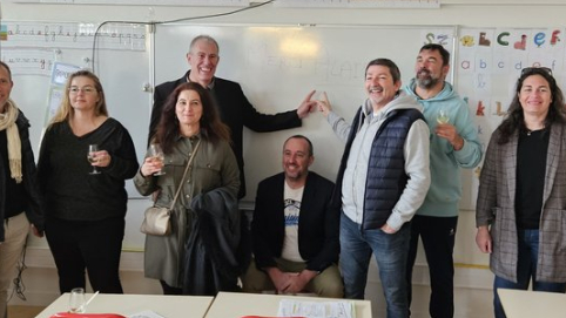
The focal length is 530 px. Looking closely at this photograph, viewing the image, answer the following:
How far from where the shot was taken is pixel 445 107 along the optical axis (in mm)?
2895

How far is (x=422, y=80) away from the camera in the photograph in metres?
2.92

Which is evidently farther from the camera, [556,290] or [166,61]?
[166,61]

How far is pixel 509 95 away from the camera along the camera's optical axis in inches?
126

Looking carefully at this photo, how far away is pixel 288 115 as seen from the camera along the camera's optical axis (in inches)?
132

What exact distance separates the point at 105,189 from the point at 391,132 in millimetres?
1459

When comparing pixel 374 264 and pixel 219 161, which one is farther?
pixel 374 264

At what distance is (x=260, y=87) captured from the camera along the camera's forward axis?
3416 millimetres

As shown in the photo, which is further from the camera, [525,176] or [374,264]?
[374,264]

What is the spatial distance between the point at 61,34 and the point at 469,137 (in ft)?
8.68

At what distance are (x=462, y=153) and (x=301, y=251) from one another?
3.46ft

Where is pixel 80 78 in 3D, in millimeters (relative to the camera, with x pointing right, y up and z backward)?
(-1007, 406, -2656)

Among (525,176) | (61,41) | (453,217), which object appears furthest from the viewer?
(61,41)

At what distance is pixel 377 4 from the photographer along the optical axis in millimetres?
3246

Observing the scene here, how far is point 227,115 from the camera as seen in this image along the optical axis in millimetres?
3278

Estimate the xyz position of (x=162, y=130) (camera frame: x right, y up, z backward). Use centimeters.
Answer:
(-61, 15, -271)

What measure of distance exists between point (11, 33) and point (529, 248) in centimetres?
338

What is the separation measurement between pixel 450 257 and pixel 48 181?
7.23 ft

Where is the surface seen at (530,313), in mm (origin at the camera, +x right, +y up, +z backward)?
(946, -591, -2022)

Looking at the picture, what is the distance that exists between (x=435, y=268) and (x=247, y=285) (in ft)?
3.53

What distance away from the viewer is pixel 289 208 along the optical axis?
10.1ft

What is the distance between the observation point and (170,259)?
108 inches

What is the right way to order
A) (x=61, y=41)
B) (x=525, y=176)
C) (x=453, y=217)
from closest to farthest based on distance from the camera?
1. (x=525, y=176)
2. (x=453, y=217)
3. (x=61, y=41)
